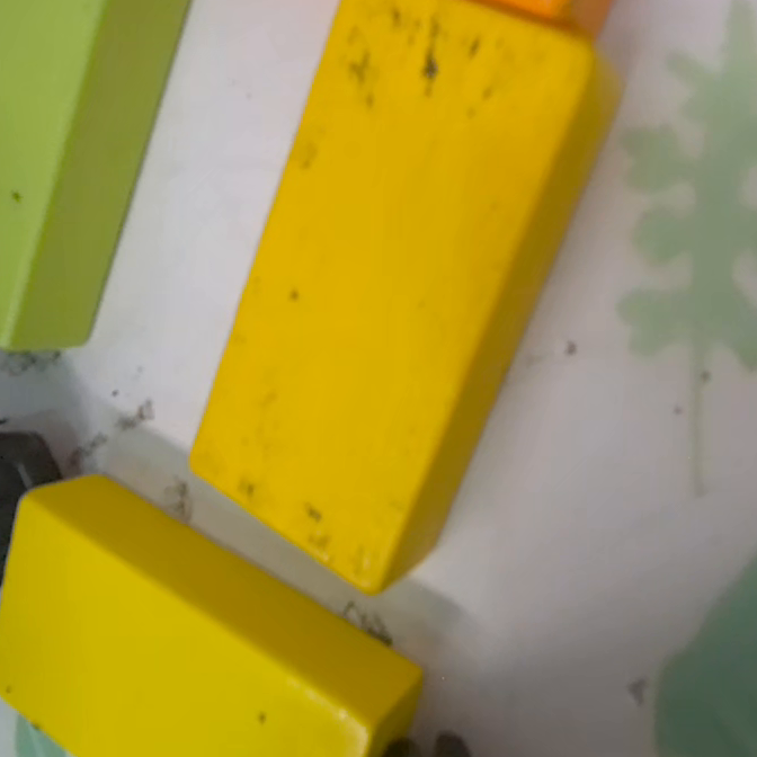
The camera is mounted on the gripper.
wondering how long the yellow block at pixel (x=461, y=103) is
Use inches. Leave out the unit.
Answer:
2.3
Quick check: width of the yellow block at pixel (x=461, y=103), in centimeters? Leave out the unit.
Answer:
3.1
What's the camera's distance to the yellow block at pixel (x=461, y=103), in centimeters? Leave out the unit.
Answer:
7.7
